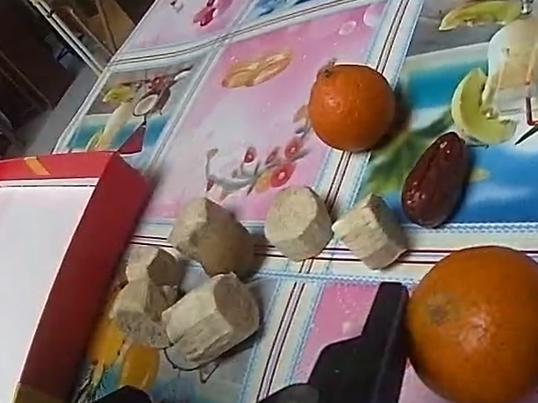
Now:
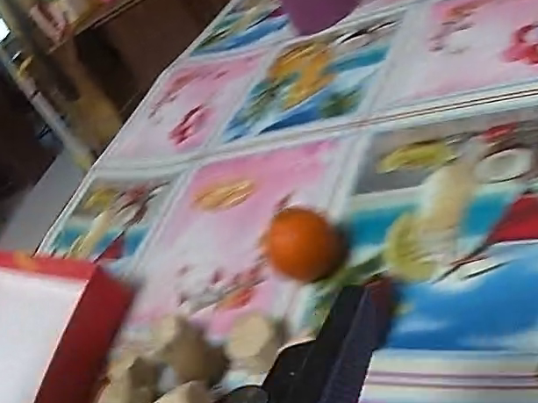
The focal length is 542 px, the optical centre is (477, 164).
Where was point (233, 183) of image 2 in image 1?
[266, 57]
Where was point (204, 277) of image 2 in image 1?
[236, 157]
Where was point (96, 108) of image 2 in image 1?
[114, 21]
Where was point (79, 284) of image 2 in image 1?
[92, 179]
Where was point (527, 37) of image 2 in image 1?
out of view
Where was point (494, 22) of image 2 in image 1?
out of view
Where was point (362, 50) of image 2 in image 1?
out of view
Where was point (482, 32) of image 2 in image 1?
out of view
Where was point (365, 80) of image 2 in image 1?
out of view
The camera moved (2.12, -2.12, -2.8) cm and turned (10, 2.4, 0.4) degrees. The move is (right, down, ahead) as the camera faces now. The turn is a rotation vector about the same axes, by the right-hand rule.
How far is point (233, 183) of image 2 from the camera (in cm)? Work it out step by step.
Same point in image 1: (266, 57)
Lens distortion: too large to triangulate
Depth by eye ≈ 31.0 cm
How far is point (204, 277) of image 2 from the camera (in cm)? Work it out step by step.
Same point in image 1: (236, 157)
Lens distortion: too large to triangulate
Depth by eye ≈ 25.8 cm
